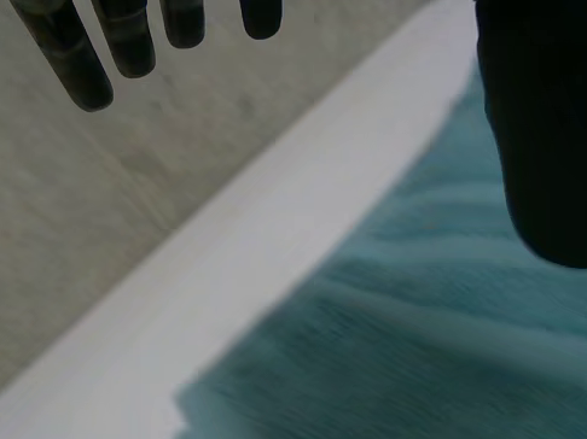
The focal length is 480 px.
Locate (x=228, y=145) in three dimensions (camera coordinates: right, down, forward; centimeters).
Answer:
(-9.6, -11.0, 70.0)

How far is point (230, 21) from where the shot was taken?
695 millimetres

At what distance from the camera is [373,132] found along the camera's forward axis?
1.686ft

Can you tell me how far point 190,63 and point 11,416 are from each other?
48.7 centimetres

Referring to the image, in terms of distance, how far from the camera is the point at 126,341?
451 millimetres

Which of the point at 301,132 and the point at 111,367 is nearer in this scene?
the point at 111,367

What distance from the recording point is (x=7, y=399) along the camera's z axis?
0.52m

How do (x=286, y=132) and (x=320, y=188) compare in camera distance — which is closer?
(x=320, y=188)

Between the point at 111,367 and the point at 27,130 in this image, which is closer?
the point at 111,367

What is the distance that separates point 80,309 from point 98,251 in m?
0.08

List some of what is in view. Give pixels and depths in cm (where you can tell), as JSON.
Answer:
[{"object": "towel", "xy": [468, 367]}, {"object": "bare worktop", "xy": [226, 281], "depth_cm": 42.9}, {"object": "grey wall", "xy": [9, 223], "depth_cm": 55.5}]

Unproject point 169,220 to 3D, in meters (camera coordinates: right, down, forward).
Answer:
(-0.173, 0.001, 0.657)

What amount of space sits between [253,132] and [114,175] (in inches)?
8.55

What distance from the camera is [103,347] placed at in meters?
0.47

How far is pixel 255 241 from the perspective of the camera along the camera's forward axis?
464mm

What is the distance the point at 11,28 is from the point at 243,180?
1.116 feet

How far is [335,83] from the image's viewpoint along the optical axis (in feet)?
2.61

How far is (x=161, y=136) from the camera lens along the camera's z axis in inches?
25.49
